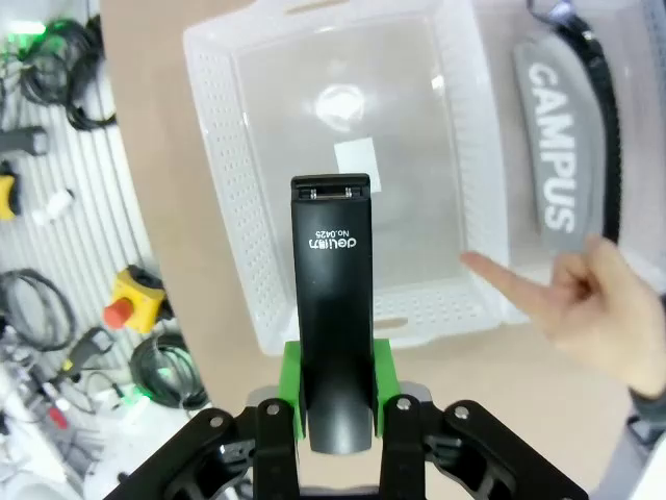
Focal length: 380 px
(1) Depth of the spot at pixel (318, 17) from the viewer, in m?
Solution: about 0.269 meters
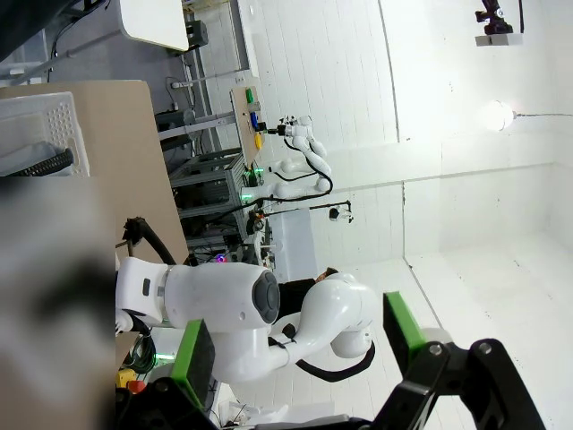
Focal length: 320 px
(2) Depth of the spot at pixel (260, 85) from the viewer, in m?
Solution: about 4.180 meters
